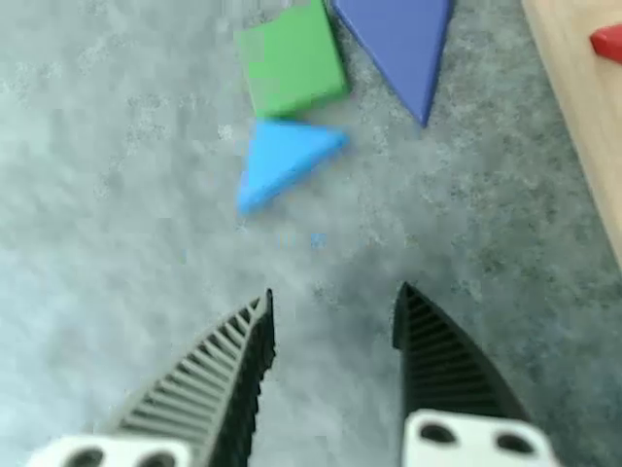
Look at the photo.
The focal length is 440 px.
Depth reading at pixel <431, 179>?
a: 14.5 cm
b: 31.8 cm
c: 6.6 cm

a

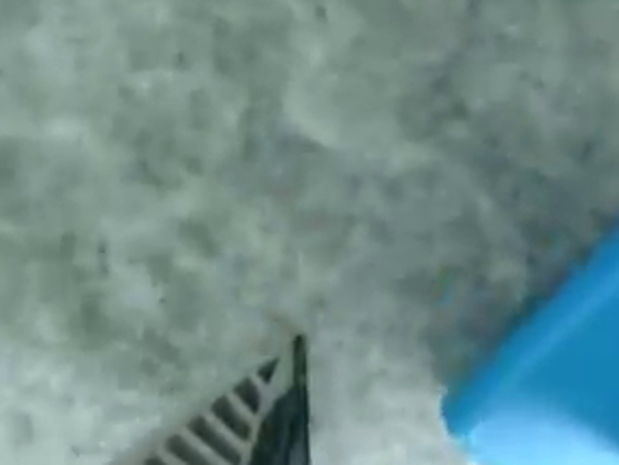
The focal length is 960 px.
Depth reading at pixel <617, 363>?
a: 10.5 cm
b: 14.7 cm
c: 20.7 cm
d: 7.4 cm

a

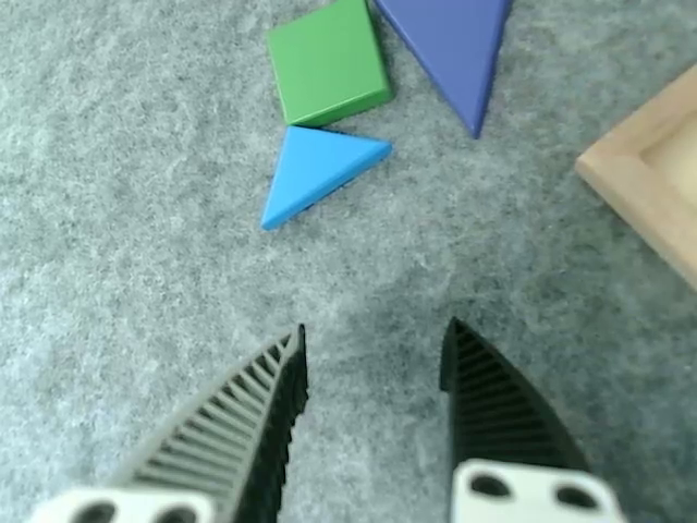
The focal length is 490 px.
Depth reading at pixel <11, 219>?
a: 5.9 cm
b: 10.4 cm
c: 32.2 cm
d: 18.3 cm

d

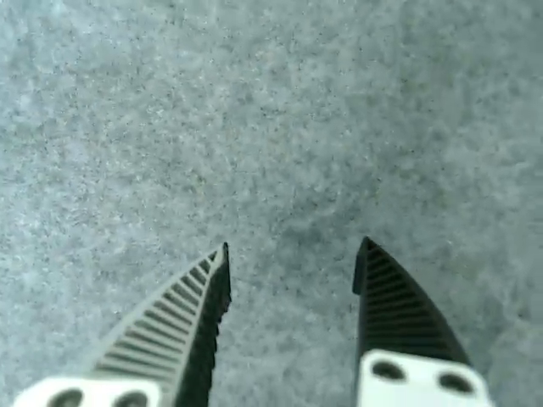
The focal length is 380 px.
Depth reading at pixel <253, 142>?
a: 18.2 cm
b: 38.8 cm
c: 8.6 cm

a

